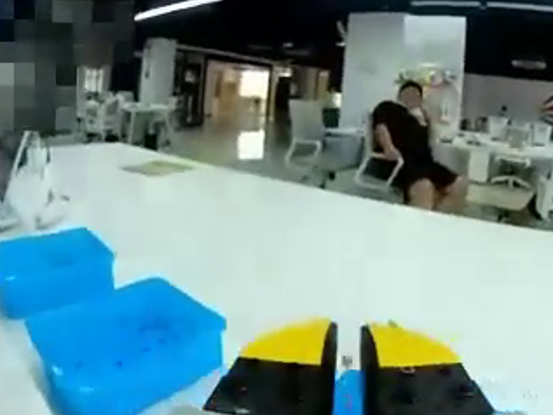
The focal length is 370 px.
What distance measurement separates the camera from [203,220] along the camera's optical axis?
0.755 m

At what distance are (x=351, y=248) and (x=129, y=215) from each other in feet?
1.485

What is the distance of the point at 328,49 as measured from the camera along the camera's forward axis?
12.967 ft

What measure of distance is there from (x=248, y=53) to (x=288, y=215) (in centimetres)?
387.1

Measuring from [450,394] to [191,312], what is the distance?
31.3 centimetres

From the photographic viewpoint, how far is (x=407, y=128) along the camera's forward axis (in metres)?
2.635

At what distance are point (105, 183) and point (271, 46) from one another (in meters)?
3.687

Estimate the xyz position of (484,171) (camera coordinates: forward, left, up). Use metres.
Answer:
(3.504, -2.208, 0.336)

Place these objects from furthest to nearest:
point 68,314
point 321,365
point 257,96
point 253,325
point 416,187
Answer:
point 257,96
point 416,187
point 253,325
point 68,314
point 321,365

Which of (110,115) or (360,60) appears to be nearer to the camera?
(360,60)

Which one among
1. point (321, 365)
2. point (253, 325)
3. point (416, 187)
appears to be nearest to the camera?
point (321, 365)

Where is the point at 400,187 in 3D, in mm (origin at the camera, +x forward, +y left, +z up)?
(2548, -884, 134)

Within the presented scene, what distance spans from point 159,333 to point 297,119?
292.8 cm

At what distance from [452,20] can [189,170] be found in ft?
11.541

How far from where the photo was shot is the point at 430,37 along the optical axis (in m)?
3.440

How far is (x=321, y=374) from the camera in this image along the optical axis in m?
0.085

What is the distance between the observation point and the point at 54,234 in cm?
46.4

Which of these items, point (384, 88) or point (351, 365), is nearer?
point (351, 365)

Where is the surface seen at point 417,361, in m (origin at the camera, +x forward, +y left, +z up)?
(0.085, -0.034, -0.041)

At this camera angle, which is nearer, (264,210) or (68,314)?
(68,314)

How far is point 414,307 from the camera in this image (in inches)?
18.03

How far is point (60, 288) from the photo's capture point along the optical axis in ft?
1.260

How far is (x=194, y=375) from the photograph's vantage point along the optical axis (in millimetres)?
305
